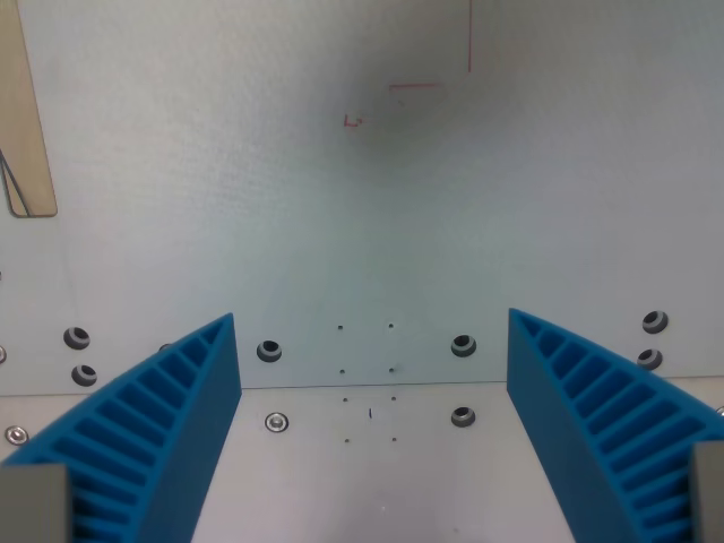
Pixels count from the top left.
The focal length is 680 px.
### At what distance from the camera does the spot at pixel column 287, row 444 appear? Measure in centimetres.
53.9 cm.

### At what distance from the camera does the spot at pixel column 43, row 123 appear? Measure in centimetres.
43.2 cm.

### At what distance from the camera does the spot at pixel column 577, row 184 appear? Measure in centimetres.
45.4 cm.

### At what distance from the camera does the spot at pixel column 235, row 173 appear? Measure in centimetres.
44.8 cm.

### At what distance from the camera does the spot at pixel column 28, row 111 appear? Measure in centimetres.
42.9 cm.

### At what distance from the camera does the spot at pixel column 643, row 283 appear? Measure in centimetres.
48.5 cm.

